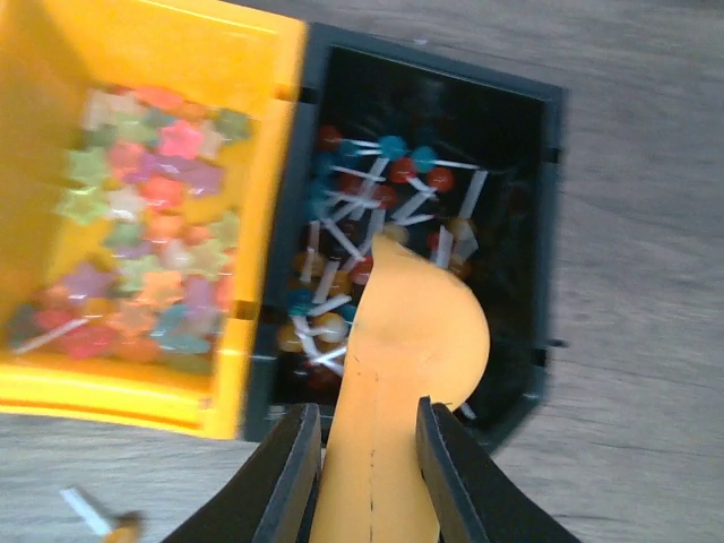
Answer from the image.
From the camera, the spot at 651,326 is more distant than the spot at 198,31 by 9.8 centimetres.
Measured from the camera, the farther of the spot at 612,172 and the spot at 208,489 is the spot at 612,172.
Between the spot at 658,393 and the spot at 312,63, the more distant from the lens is the spot at 658,393.
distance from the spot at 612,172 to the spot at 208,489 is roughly 31.2 centimetres
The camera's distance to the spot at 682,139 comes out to 30.8 centimetres.
